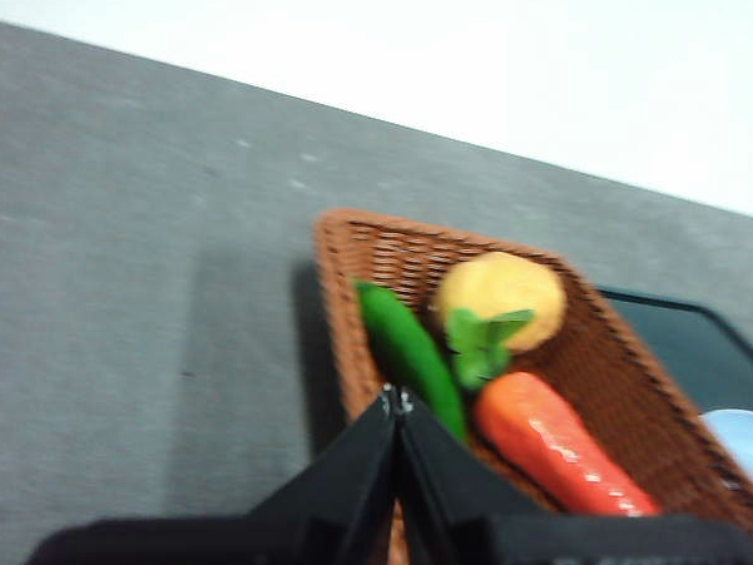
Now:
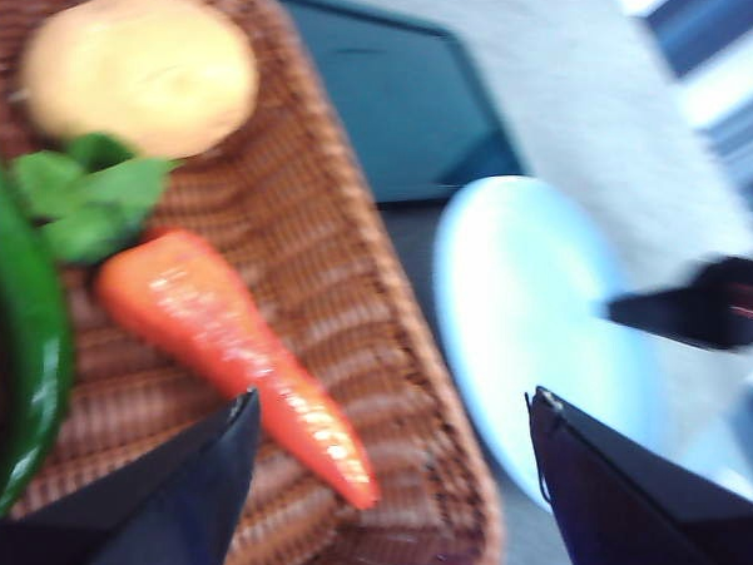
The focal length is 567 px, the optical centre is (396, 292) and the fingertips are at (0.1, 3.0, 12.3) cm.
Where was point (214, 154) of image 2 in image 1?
[533, 360]
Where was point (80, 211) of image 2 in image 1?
[472, 350]
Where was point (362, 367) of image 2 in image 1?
[685, 497]
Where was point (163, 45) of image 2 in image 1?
[516, 272]
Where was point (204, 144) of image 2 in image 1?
[533, 342]
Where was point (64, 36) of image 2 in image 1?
[463, 269]
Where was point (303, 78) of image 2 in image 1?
[599, 300]
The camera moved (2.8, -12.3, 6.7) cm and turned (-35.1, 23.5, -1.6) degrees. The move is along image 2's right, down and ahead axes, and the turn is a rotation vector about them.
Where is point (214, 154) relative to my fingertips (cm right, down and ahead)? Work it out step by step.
Same point in image 1: (533, 360)
Lens distortion: small
Corrected for the turn = (533, 360) rotated by (35.1, -23.5, 1.6) degrees = (294, -16)
Parallax in y = -16 − 154 = -170 px
Pixels from centre = -16 − 292 = -308 px
Depth = (focal length × move down − pixels from centre × move ahead) ÷ parallax = (567 × (-12.3) − (-308) × 6.7) ÷ (-170) = (-6974.1 − (-2063.6)) ÷ (-170) = -4910.5 ÷ (-170) = 28.9 cm
Right of the camera = (x − centre x) × depth ÷ focal length = (214 − 396) × 28.9 ÷ 567 = -9.3 cm
Down from the camera = (y − centre y) × depth ÷ focal length = (154 − 292) × 28.9 ÷ 567 = -7.0 cm
Offset = (right, down, depth) − fingertips = (-9.3, -7.0, 28.9) − (0.1, 3.0, 12.3) = (-9.4, -10.0, 16.6) cm
Between the fingers? no
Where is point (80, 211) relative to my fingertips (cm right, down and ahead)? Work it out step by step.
Same point in image 1: (472, 350)
Lens distortion: small
Corrected for the turn = (472, 350) rotated by (35.1, -23.5, 1.6) degrees = (224, -37)
Parallax in y = -37 − 211 = -248 px
Pixels from centre = -37 − 292 = -329 px
Depth = (focal length × move down − pixels from centre × move ahead) ÷ parallax = (567 × (-12.3) − (-329) × 6.7) ÷ (-248) = (-6974.1 − (-2204.3)) ÷ (-248) = -4769.8 ÷ (-248) = 19.2 cm
Right of the camera = (x − centre x) × depth ÷ focal length = (80 − 396) × 19.2 ÷ 567 = -10.7 cm
Down from the camera = (y − centre y) × depth ÷ focal length = (211 − 292) × 19.2 ÷ 567 = -2.7 cm
Offset = (right, down, depth) − fingertips = (-10.7, -2.7, 19.2) − (0.1, 3.0, 12.3) = (-10.8, -5.7, 6.9) cm
Between the fingers? no
